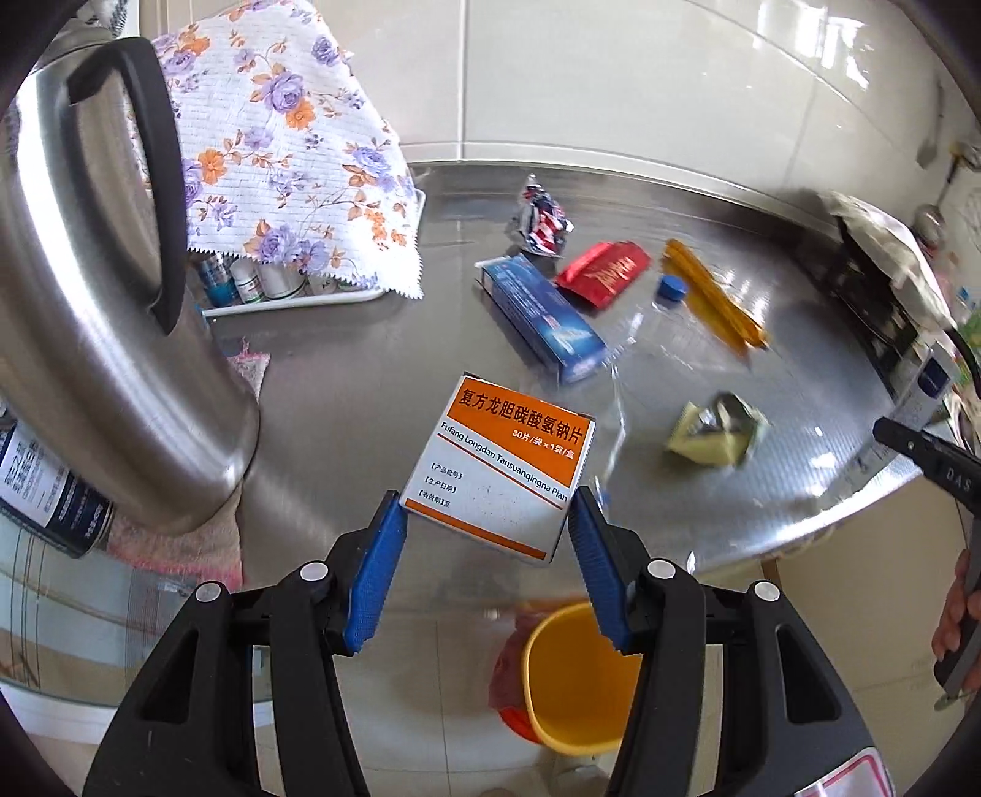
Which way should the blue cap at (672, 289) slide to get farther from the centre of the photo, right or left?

right

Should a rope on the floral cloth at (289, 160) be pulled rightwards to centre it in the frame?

yes

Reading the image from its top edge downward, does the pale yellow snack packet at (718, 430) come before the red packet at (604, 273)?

no

